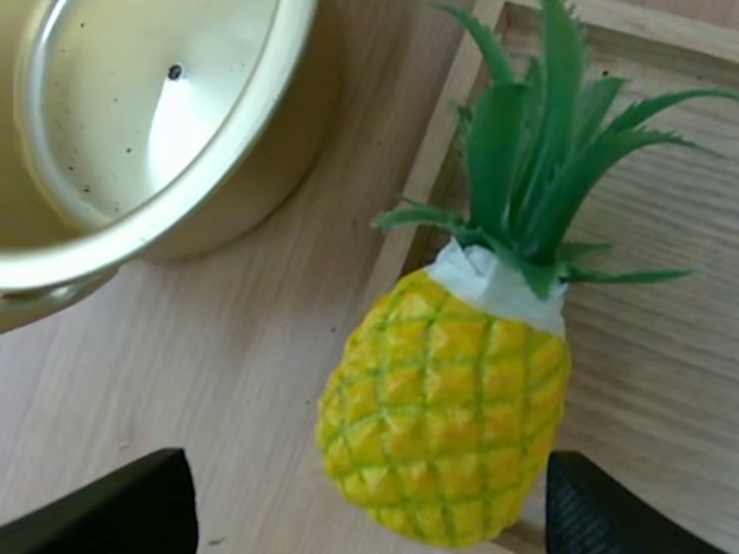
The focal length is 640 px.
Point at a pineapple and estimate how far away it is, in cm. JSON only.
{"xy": [442, 404], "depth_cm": 13.7}
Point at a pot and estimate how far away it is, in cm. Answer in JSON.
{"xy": [126, 71], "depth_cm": 23.3}
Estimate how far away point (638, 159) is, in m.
0.187
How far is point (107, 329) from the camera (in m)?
0.231
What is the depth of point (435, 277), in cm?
14.9
